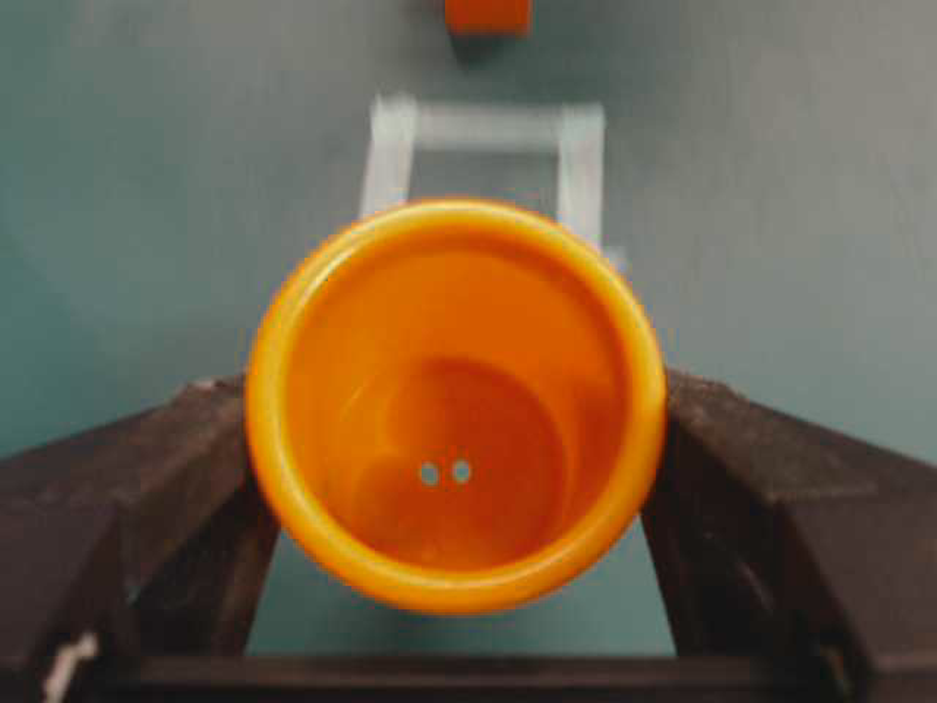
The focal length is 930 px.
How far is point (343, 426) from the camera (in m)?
0.15
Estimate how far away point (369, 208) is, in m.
0.24
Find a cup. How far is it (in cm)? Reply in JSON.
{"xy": [456, 404], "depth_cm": 15.8}
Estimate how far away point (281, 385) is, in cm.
12.4
